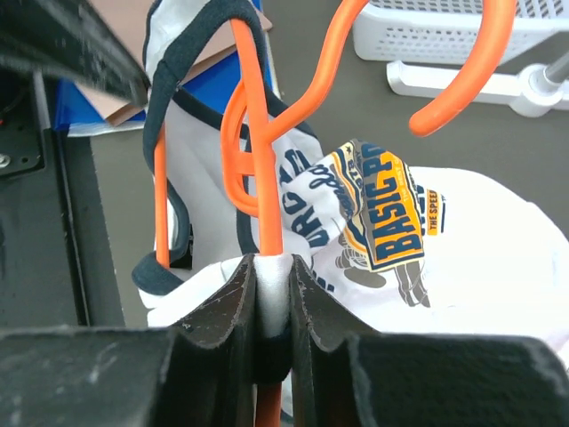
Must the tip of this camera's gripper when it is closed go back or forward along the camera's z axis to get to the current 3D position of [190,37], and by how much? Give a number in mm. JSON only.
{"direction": "forward", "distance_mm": 22}

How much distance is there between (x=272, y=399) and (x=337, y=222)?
17.0 cm

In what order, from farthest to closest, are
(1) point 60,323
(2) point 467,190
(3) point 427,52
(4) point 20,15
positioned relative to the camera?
1. (3) point 427,52
2. (2) point 467,190
3. (1) point 60,323
4. (4) point 20,15

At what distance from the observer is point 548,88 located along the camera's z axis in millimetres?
398

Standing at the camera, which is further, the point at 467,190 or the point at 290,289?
the point at 467,190

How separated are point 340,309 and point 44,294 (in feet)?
1.149

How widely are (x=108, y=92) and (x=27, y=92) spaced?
38.1 centimetres

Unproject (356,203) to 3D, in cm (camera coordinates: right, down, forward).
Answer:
(5.9, -1.1, 28.8)

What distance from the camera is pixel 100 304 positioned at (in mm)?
342

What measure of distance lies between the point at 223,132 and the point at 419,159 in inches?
12.11

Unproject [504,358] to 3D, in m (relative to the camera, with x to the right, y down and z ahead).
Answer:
(0.021, 0.013, 0.032)

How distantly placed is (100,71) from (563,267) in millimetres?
354

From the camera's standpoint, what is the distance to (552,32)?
34.3 centimetres

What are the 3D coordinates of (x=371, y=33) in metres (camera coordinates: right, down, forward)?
(0.094, -0.199, 0.376)

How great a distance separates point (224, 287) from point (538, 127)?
0.477 m

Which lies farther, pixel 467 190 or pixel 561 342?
pixel 467 190

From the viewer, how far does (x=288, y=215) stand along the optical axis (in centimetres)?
27.7

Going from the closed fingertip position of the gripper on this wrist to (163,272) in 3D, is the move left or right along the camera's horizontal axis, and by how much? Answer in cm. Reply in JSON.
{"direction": "left", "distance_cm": 6.0}

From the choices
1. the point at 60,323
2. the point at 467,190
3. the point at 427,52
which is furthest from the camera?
the point at 427,52

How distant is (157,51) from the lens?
0.622ft

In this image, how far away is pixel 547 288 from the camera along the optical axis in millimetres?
288

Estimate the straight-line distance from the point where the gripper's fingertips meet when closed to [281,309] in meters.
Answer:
0.036

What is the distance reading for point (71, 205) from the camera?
1.217 feet

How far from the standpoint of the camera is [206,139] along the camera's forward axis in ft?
0.755

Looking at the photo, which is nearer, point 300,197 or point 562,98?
point 300,197

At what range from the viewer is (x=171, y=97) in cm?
19.0

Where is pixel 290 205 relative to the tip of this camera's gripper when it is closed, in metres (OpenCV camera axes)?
(0.008, -0.029, 0.128)
